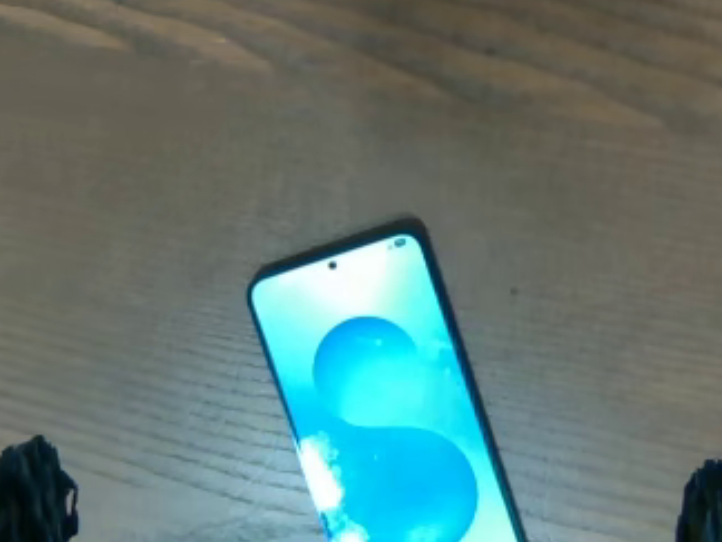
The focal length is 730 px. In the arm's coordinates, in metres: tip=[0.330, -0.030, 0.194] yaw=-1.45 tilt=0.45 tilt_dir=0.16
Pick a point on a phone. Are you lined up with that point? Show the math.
Phone: pixel (359, 337)
Going straight down, the gripper lands at: (381, 327)
Error right in the image ≈ -0.009 m
Error up in the image ≈ -0.004 m
Image right, in the arm's axes = (cos(yaw), sin(yaw)) = (cos(-1.45), sin(-1.45)) = (0.121, -0.993)
Image up, in the arm's axes = (-sin(yaw), cos(yaw)) = (0.993, 0.121)
Move = error right * image right + error up * image up = -0.009 * (0.121, -0.993) + (-0.004) * (0.993, 0.121) = (-0.005, 0.008) m
Target = tip + move = (0.330, -0.030) + (-0.005, 0.008) = (0.325, -0.022) m
Length of the move = sqrt((-0.005)^2 + 0.008^2) = 0.009 m
Lined up (within 0.02 m)? 0.009 < 0.02, so yes
